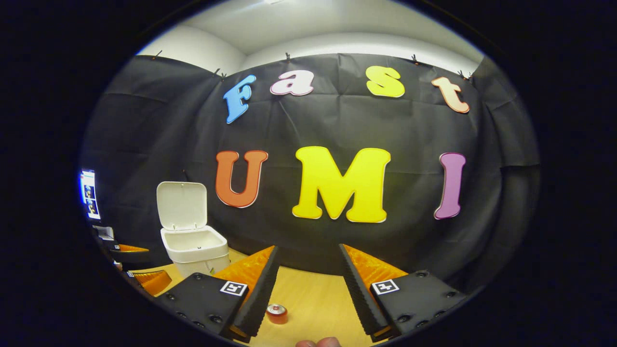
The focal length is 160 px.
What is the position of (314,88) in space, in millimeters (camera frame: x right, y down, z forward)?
(20, -489, 625)

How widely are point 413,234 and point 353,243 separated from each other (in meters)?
0.250

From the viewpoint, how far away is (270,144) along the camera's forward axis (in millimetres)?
641

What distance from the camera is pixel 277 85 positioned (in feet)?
2.155

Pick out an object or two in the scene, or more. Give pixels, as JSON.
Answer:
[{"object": "monitor", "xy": [89, 193]}, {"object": "can", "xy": [277, 313]}, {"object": "table", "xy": [314, 308]}, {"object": "bin", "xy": [195, 248]}]

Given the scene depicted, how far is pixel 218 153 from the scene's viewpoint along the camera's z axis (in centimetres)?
69.7

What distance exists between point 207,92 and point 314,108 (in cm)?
78.9

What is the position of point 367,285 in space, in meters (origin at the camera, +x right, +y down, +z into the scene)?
(0.037, 0.078, 0.070)

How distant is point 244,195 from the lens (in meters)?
0.649

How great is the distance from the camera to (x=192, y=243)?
1.322 feet

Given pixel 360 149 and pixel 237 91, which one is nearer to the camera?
pixel 360 149

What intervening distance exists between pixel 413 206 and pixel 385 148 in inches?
10.67

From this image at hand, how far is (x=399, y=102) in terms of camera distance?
0.524 metres

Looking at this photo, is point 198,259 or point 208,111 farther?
point 208,111

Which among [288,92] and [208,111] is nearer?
[288,92]

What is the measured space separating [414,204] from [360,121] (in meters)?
0.421

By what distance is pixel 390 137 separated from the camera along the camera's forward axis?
20.43 inches

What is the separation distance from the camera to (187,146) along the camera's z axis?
66.8 centimetres
